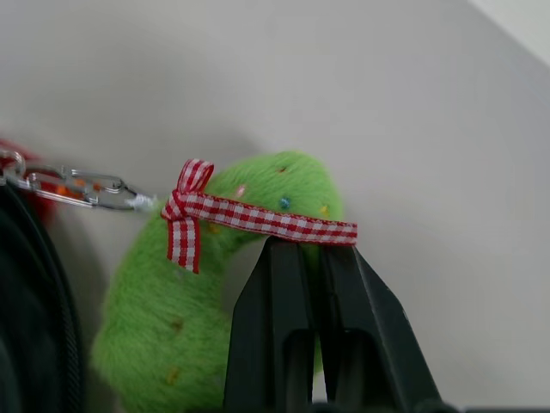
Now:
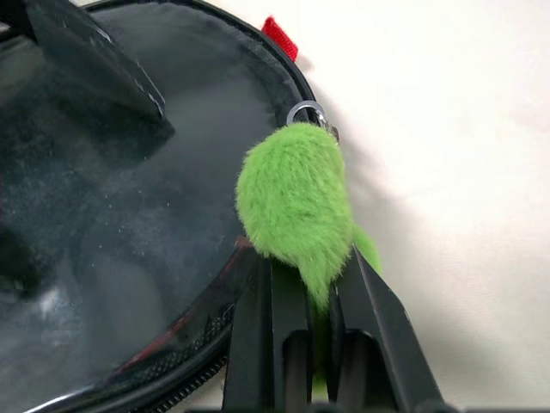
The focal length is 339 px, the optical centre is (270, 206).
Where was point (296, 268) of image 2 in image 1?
moved
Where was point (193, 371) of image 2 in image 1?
moved
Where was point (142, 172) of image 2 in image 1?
out of view
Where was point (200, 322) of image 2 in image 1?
moved
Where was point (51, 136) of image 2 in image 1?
out of view
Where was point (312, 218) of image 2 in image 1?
moved
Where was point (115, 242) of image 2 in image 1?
out of view
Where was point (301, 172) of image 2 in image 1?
moved
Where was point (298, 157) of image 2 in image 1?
moved
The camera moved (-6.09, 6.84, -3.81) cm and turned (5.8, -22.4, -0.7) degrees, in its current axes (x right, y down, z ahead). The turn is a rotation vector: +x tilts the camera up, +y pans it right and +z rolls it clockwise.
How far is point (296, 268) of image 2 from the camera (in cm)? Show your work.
Match in image 1: it moved, so can't triangulate
Estimated depth ≈ 6.9 cm
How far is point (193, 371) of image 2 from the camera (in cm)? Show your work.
Match in image 1: it moved, so can't triangulate
Estimated depth ≈ 8.7 cm
